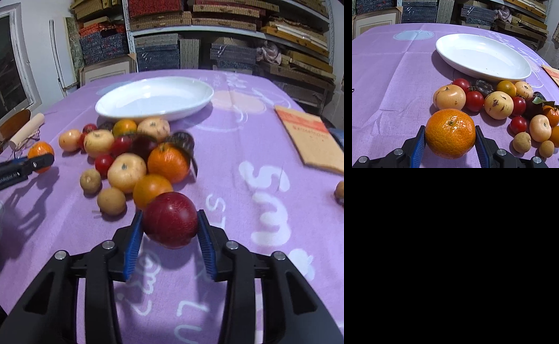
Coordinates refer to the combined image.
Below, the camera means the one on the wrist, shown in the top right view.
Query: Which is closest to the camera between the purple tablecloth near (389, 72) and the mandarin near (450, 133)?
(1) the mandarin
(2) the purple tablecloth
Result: (1) the mandarin
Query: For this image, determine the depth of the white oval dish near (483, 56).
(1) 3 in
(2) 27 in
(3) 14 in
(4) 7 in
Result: (3) 14 in
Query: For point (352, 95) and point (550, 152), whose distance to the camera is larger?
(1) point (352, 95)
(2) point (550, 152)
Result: (1) point (352, 95)
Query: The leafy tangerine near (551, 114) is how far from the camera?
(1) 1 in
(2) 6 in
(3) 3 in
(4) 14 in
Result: (2) 6 in
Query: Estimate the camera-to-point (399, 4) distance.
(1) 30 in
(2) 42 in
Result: (2) 42 in
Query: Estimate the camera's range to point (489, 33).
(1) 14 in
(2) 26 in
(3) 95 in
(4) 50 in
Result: (2) 26 in
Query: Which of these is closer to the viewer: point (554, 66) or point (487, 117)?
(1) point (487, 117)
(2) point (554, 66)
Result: (1) point (487, 117)
